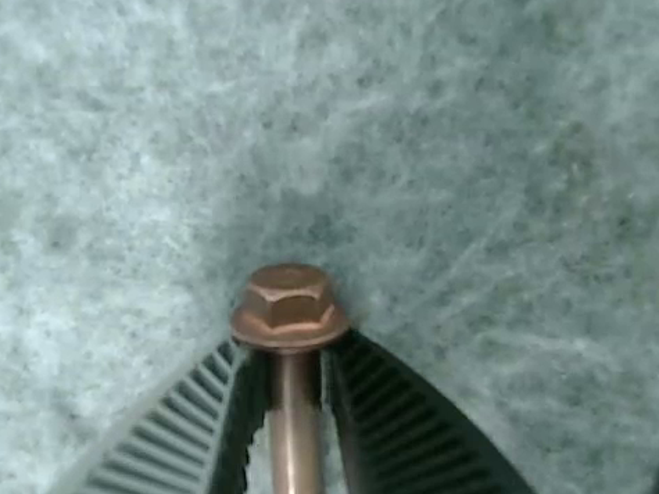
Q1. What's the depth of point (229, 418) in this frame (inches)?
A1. 3.8

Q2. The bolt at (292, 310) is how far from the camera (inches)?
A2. 4.4

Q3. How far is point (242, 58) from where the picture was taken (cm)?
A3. 11.8

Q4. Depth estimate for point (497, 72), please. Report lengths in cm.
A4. 11.8

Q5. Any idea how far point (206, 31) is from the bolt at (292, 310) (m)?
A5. 0.054

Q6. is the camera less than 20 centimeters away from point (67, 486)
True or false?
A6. true

